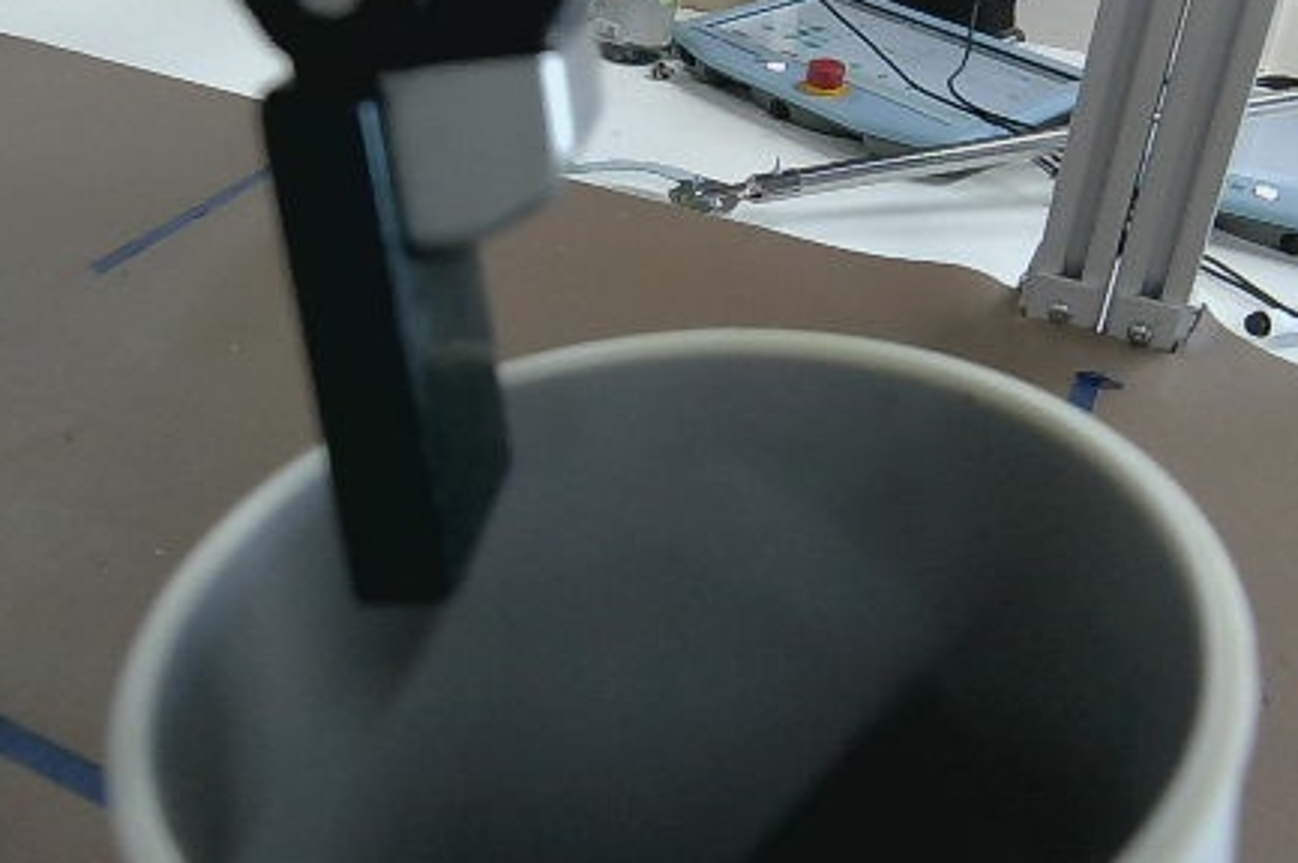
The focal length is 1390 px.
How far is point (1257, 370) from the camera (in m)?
0.58
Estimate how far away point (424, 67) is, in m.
0.12
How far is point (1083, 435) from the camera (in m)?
0.12
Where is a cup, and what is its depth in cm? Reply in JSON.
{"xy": [837, 651], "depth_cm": 14.8}
